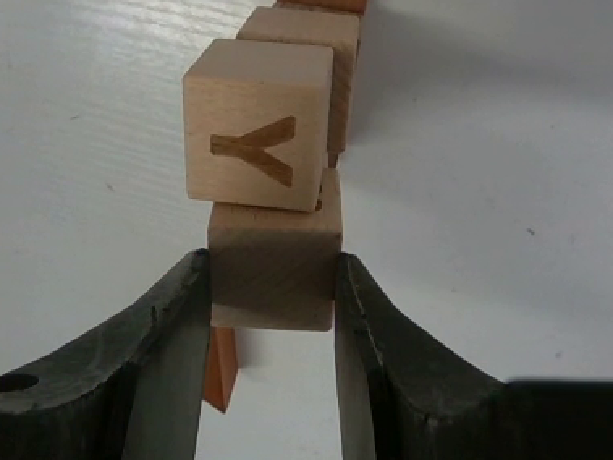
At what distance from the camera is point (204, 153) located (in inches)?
5.48

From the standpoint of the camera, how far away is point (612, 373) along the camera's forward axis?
0.297 metres

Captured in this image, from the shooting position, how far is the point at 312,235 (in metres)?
0.145

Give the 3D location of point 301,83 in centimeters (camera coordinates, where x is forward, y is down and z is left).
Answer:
(13.1, -3.0, 0.1)

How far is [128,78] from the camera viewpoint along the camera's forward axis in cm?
24.4

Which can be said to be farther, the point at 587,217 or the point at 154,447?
the point at 587,217

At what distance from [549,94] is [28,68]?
0.655 feet

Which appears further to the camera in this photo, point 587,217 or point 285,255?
point 587,217

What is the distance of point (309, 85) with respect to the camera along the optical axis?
130mm

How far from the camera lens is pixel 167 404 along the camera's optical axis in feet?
0.294

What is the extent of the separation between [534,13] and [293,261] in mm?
133

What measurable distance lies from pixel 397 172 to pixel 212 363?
0.376 ft

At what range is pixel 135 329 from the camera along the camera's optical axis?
0.097m

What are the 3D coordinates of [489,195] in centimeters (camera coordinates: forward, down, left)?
(25.5, -1.4, -7.3)

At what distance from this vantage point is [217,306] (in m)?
0.156

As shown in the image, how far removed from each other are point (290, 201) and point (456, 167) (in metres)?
0.124

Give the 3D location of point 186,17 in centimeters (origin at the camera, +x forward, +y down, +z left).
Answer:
(22.8, -7.8, 4.4)

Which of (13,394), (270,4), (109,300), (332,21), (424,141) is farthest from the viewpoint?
(109,300)

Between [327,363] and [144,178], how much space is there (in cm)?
12.5

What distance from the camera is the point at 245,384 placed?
326mm

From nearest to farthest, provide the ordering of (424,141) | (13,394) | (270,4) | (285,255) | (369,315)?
(13,394)
(369,315)
(285,255)
(270,4)
(424,141)

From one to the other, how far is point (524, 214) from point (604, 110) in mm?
50

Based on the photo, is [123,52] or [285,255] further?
[123,52]
